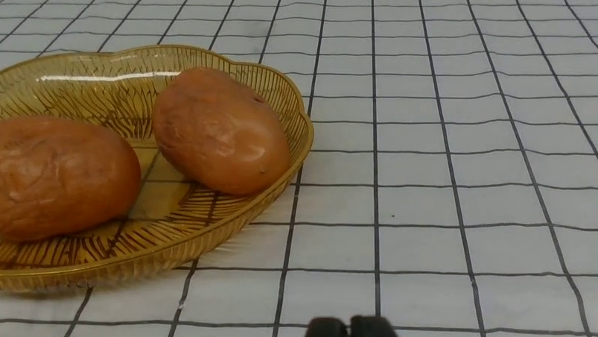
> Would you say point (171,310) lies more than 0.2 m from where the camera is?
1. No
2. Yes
2. Yes
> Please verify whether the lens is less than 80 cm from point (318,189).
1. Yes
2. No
1. Yes
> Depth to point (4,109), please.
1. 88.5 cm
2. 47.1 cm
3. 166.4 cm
2. 47.1 cm
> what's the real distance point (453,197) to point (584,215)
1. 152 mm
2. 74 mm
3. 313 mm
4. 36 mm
2. 74 mm
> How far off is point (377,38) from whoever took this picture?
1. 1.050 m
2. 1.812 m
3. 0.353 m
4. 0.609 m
4. 0.609 m
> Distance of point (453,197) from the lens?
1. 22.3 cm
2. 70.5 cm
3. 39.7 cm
3. 39.7 cm
